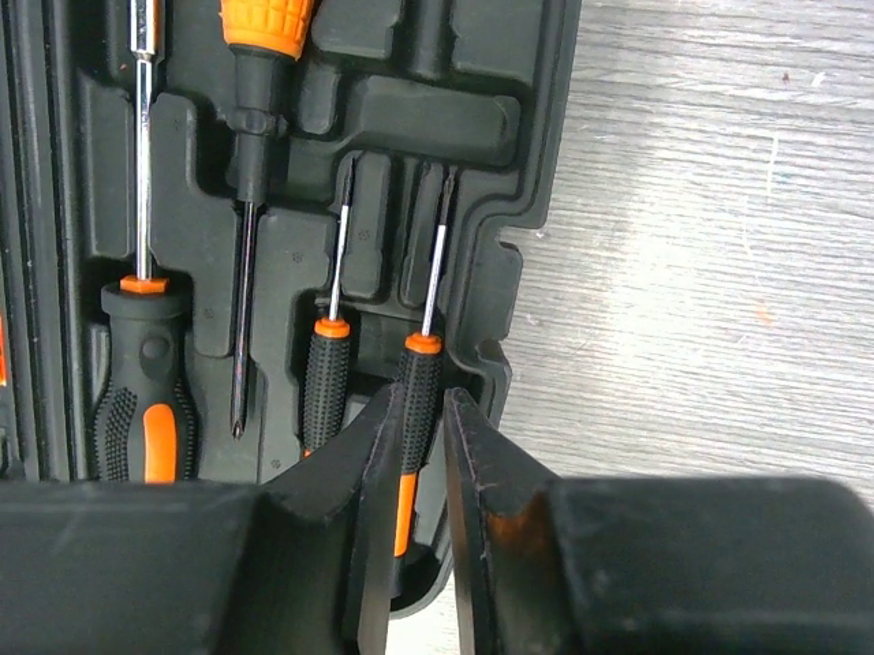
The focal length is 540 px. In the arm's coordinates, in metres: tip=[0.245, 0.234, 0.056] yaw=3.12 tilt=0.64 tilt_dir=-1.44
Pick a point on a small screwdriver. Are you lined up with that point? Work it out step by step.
Small screwdriver: pixel (424, 371)
Where the gripper would land, going straight down: (429, 377)
Error right in the picture: about -0.001 m
Error up in the picture: about 0.002 m
Picture right, in the arm's axes = (cos(yaw), sin(yaw)) = (cos(3.12), sin(3.12)) = (-1.000, 0.022)
Picture up, in the arm's axes = (-sin(yaw), cos(yaw)) = (-0.022, -1.000)
Move = error right * picture right + error up * picture up = -0.001 * (-1.000, 0.022) + 0.002 * (-0.022, -1.000) = (0.001, -0.002) m
Goal = tip + move = (0.245, 0.234) + (0.001, -0.002) = (0.246, 0.232) m
Length of the move = sqrt(0.001^2 + (-0.002)^2) = 0.002 m
Lined up (within 0.02 m)? 0.002 < 0.02, so yes
